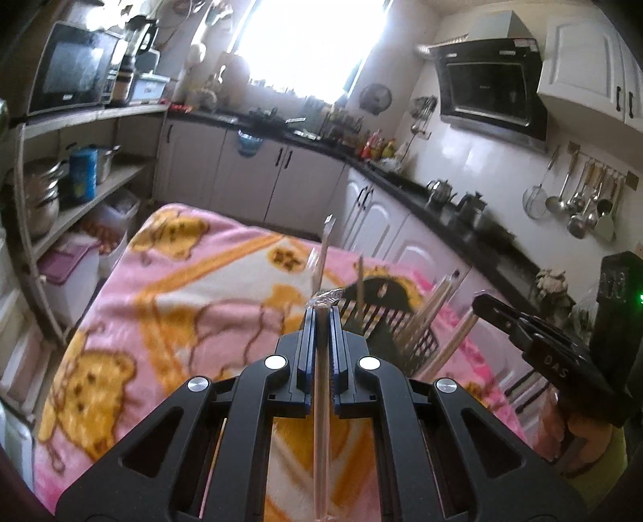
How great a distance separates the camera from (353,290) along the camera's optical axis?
304 millimetres

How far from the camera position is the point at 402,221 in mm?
999

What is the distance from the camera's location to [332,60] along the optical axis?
66.37 inches

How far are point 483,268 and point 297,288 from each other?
0.518m

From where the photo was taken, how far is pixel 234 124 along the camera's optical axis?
1.306m

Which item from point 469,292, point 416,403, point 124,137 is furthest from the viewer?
point 124,137

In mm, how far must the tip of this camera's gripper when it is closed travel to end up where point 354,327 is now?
186

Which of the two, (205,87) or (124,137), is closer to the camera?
(124,137)

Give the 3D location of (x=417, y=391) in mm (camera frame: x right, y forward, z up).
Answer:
(33, 71, -46)

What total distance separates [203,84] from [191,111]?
41.9 centimetres

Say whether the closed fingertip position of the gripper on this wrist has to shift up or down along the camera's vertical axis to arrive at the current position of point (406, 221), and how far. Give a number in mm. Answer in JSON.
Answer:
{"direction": "up", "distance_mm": 176}

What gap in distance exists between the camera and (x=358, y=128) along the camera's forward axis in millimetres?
1919

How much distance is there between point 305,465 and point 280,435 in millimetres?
47

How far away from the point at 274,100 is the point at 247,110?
23.6 cm

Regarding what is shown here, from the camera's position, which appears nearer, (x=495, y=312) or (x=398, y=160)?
(x=495, y=312)

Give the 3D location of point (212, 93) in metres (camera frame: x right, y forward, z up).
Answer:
(-0.790, 1.399, 1.186)

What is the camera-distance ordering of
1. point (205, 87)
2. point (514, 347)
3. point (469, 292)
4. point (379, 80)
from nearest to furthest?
point (514, 347), point (469, 292), point (205, 87), point (379, 80)

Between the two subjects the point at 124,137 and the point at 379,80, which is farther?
the point at 379,80

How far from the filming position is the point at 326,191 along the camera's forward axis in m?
1.697

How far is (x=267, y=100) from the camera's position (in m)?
1.730

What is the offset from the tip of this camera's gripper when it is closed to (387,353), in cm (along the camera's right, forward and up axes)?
(8.1, 14.7, -8.4)

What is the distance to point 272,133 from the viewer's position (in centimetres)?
141.8

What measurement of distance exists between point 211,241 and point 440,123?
182.6 centimetres

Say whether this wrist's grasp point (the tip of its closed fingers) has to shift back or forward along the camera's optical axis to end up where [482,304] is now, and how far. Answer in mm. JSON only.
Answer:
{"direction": "forward", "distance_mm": 38}

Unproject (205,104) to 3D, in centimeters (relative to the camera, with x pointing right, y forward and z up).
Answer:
(-86.7, 145.9, 114.2)

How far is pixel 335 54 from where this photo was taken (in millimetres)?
1661

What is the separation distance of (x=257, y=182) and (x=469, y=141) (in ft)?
4.707
